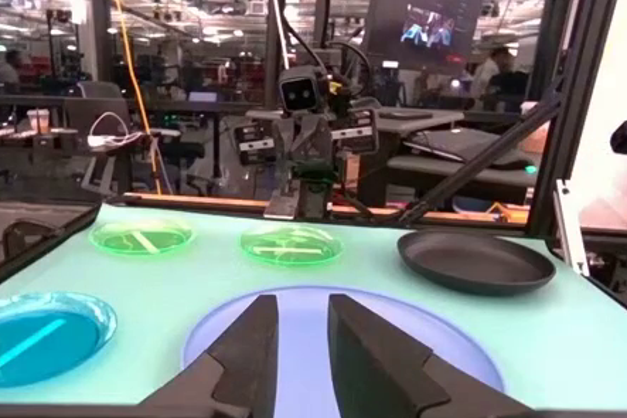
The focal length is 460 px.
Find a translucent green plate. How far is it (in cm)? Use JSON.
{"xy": [289, 244], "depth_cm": 67.1}
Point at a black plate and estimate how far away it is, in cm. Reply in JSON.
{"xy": [477, 264], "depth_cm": 63.0}
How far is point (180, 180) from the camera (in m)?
3.380
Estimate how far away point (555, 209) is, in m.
0.699
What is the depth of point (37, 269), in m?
0.570
